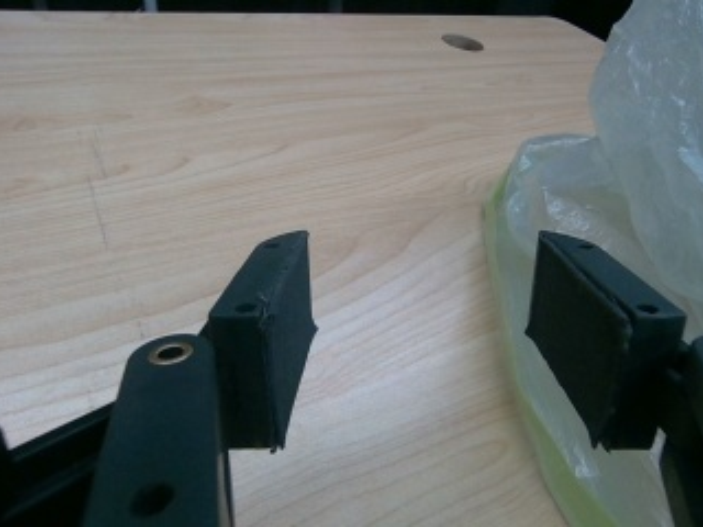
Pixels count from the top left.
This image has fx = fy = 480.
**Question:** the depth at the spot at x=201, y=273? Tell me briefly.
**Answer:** Maybe 9.1 in.

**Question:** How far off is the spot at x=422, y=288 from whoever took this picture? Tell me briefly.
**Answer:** Close to 9.6 in.

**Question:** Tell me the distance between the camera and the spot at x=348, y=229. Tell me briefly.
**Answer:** 10.6 in.

